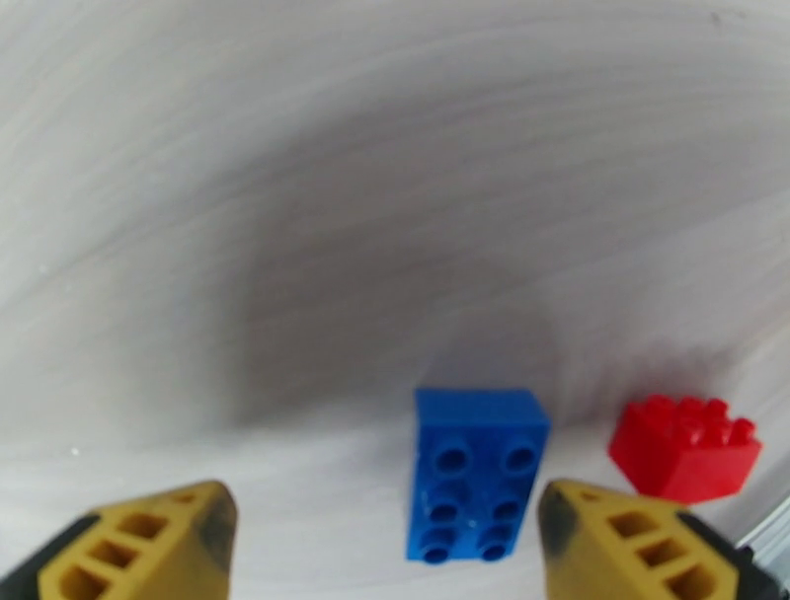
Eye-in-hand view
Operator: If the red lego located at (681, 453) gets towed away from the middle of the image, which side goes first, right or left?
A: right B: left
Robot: A
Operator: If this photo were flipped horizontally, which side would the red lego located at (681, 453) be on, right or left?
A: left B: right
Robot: A
